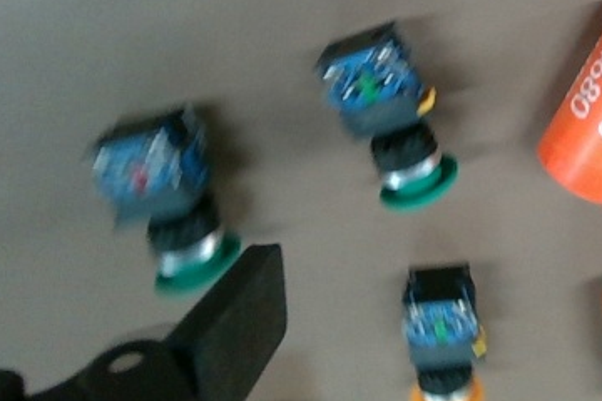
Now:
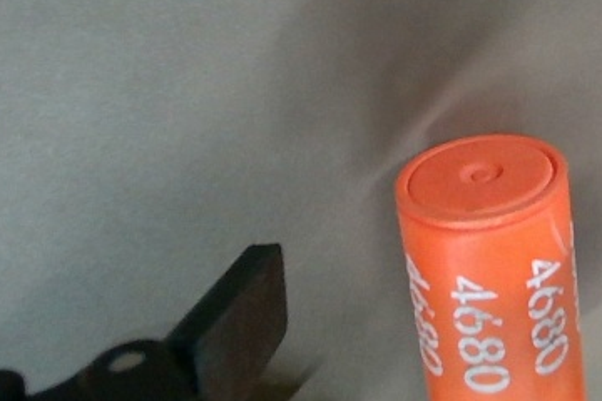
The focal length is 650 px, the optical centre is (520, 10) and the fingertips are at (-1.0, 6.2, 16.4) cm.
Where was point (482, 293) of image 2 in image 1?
out of view
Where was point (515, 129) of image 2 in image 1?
out of view
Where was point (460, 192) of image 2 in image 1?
out of view
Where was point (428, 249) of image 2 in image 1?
out of view
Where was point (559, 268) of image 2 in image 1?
out of view
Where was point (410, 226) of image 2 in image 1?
out of view
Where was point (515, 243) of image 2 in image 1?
out of view
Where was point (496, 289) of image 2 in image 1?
out of view
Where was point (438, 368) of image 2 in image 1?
[584, 113]
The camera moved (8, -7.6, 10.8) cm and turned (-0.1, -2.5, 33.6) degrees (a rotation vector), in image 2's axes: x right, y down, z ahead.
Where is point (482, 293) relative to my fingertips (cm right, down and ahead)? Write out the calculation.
Same point in image 1: out of view, so can't triangulate
Depth: about 15.3 cm
Right of the camera = (x - centre x) * depth / focal length = (482 - 520) * 15.3 / 650 = -0.9 cm
Down from the camera = (y - centre y) * depth / focal length = (293 - 10) * 15.3 / 650 = 6.7 cm
From the fingertips = (right, down, depth) - fingertips = (-0.9, 6.7, 15.3) - (-1.0, 6.2, 16.4) = (0.1, 0.5, -1.1) cm
Between the fingers? yes
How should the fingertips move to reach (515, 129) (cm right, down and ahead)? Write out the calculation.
Same point in image 1: out of view, so can't triangulate
Depth: about 19.5 cm
Right of the camera = (x - centre x) * depth / focal length = (515 - 520) * 19.5 / 650 = -0.1 cm
Down from the camera = (y - centre y) * depth / focal length = (129 - 10) * 19.5 / 650 = 3.6 cm
From the fingertips = (right, down, depth) - fingertips = (-0.1, 3.6, 19.5) - (-1.0, 6.2, 16.4) = (0.9, -2.6, 3.1) cm
Between the fingers? no
